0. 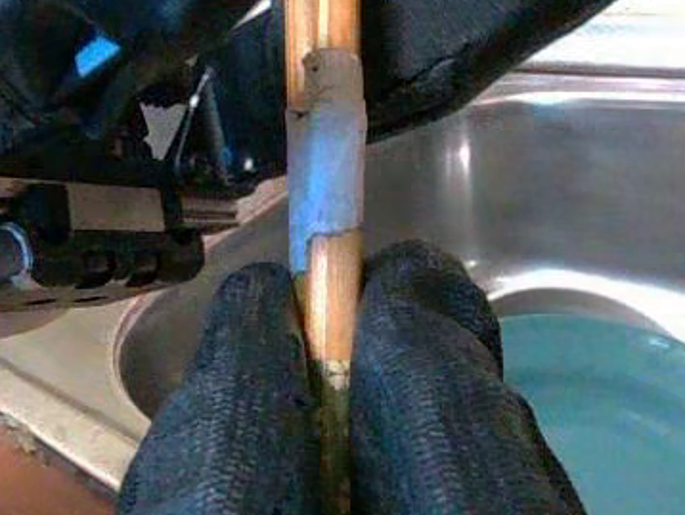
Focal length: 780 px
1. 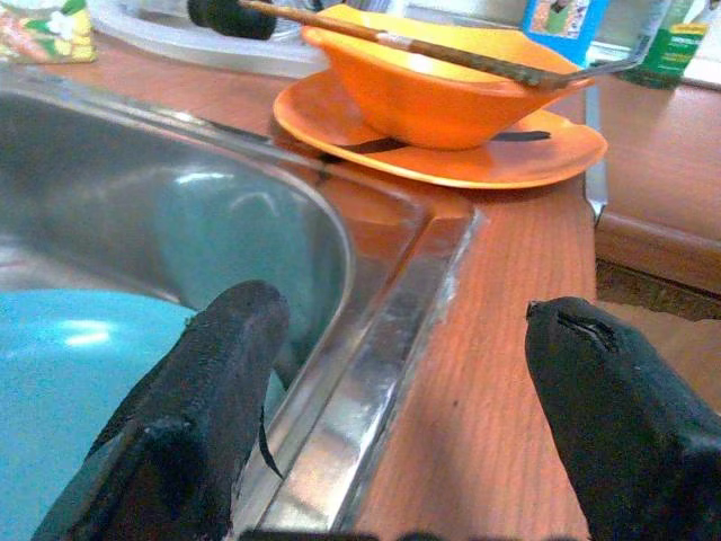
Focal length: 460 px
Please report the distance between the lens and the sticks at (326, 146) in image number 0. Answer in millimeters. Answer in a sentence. Looking through the camera, the sticks at (326, 146) in image number 0 is about 92 millimetres away.
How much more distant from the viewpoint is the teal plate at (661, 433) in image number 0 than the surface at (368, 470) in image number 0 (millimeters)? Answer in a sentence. Depth-wise, the teal plate at (661, 433) in image number 0 exceeds the surface at (368, 470) in image number 0 by 321 millimetres.
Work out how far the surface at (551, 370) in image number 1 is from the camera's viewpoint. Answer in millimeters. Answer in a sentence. The estimated depth of the surface at (551, 370) in image number 1 from the camera is 91 millimetres.
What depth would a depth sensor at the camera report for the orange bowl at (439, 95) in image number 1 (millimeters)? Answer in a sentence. Relative to the camera, the orange bowl at (439, 95) in image number 1 sits at a depth of 234 millimetres.
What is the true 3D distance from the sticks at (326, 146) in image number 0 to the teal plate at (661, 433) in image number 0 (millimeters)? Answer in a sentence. The Euclidean distance from the sticks at (326, 146) in image number 0 to the teal plate at (661, 433) in image number 0 measures 350 millimetres.
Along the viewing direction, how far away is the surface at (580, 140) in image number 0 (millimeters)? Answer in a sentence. From the lens, the surface at (580, 140) in image number 0 is about 518 millimetres away.
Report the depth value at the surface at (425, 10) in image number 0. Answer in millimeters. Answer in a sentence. Along the camera's viewing axis, the surface at (425, 10) in image number 0 is 100 millimetres out.
